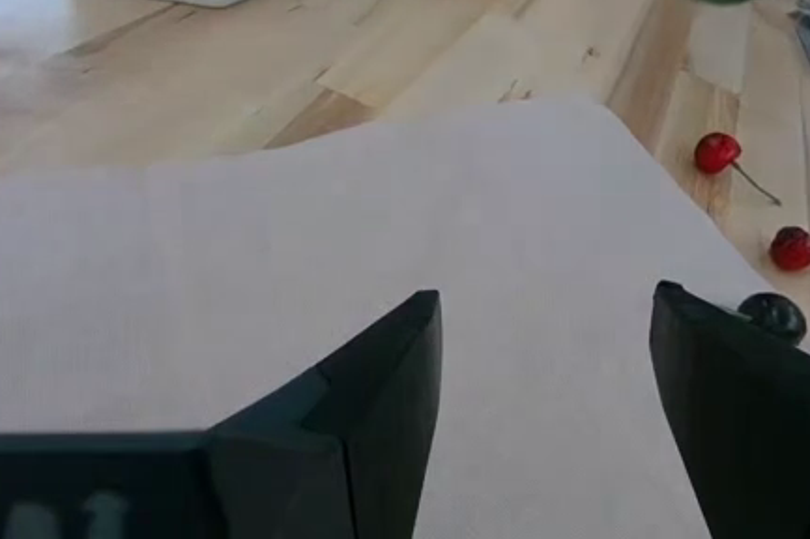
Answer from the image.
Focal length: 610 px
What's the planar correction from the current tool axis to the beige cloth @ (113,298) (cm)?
left by 12.9, then down by 3.7
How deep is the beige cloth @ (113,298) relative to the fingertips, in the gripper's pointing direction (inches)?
2.9
